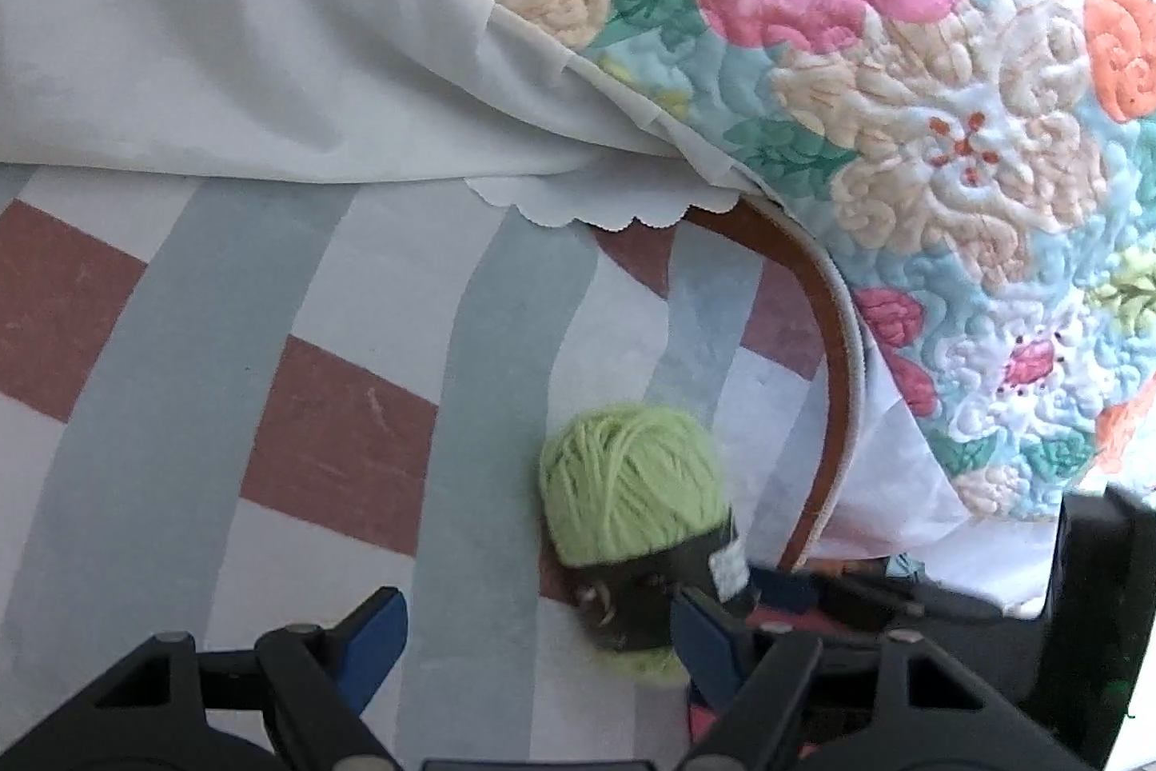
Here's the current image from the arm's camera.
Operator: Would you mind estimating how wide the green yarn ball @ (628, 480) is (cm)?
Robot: 7.7
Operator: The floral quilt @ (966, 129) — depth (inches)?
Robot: 7.1
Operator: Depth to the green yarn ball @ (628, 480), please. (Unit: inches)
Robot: 9.1
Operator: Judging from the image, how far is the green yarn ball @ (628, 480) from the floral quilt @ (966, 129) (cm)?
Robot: 22.2
